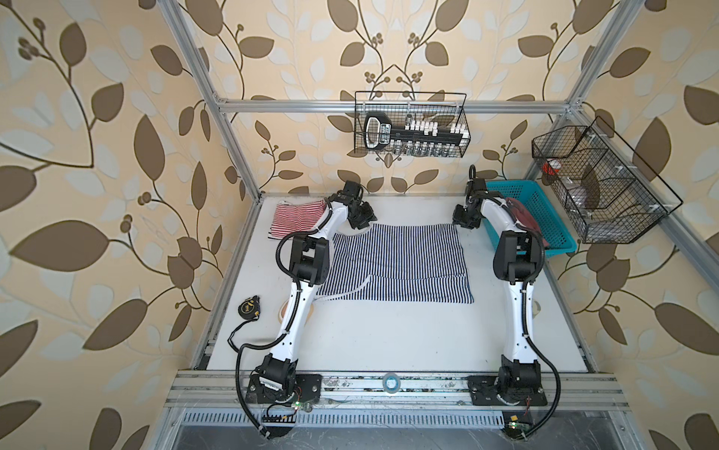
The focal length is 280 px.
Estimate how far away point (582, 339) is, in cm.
89.1
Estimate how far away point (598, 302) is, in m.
0.846
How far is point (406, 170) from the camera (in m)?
1.164
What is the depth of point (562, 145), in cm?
98.3
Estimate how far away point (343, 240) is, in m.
1.065
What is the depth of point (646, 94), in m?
0.690
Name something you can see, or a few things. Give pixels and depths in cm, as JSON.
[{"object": "black handled tool in basket", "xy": [379, 133], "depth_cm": 85.7}, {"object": "black yellow tape measure", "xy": [249, 309], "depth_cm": 87.3}, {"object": "aluminium base rail", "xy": [595, 411], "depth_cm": 76.6}, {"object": "grey ring on rail", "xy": [391, 381], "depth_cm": 76.7}]
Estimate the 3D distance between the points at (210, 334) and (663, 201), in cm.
129.7
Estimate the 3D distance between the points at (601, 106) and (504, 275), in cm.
64.3
